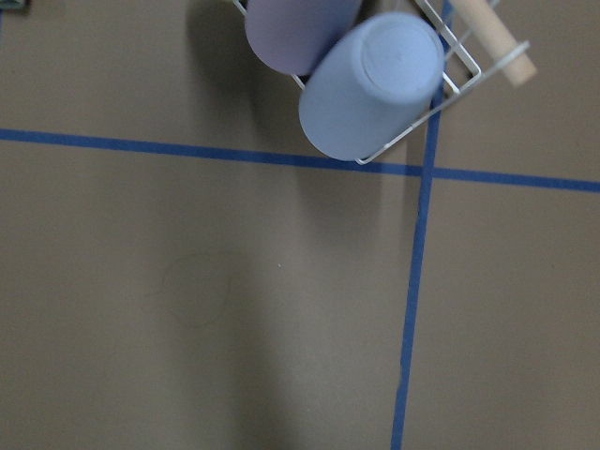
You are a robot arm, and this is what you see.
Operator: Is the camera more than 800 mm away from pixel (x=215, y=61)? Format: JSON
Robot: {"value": false}
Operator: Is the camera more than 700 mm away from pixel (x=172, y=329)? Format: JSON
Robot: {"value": false}
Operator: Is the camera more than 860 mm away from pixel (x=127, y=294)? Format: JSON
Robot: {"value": false}
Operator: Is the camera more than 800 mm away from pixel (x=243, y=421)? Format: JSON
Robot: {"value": false}
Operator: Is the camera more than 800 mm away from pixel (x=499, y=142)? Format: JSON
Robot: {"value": false}
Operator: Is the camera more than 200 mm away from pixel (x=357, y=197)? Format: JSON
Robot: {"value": true}
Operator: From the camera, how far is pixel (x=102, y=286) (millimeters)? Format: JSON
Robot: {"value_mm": 383}
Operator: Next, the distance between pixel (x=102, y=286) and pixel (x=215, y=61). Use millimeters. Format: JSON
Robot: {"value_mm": 219}
